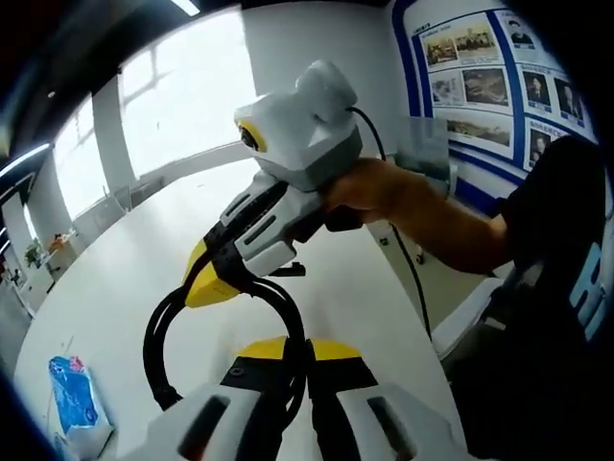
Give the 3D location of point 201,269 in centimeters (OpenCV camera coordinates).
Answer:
(-8.7, 2.2, 15.7)

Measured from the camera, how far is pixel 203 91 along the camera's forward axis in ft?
4.769

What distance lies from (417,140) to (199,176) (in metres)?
1.641

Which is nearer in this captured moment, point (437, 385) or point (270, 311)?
point (437, 385)

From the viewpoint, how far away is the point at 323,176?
0.407 feet

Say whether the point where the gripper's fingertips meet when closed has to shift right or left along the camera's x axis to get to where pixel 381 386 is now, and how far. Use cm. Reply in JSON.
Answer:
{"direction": "right", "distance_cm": 3.0}

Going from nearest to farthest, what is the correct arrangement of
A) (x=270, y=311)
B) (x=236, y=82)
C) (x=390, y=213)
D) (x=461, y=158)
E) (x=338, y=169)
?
1. (x=338, y=169)
2. (x=390, y=213)
3. (x=270, y=311)
4. (x=461, y=158)
5. (x=236, y=82)

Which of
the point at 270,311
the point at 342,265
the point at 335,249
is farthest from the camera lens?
the point at 335,249

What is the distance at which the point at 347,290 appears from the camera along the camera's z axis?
22.5cm

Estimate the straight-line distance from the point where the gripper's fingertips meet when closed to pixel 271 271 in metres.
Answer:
0.040

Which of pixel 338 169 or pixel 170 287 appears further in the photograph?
pixel 170 287

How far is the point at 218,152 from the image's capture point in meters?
1.817

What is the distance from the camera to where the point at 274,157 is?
0.113m

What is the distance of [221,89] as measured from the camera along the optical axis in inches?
57.82

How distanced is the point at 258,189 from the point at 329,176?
0.063 meters

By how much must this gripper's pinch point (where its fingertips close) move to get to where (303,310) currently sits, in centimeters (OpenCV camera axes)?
(0.2, 2.1, 8.5)

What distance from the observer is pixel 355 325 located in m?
0.184

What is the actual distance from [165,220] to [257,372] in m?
0.660

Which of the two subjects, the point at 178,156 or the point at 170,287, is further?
the point at 178,156

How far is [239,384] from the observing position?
0.060 meters

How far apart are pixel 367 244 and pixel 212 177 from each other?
0.999 m

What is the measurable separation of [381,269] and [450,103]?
59.26 inches

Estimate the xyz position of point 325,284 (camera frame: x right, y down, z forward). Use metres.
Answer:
(0.025, 0.049, 0.237)

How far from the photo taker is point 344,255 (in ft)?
0.912

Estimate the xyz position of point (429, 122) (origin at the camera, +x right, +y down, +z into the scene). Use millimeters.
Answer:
(925, -897, 1102)

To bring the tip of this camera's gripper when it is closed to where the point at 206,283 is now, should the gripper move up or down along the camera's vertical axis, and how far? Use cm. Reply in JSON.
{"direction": "up", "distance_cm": 2.1}
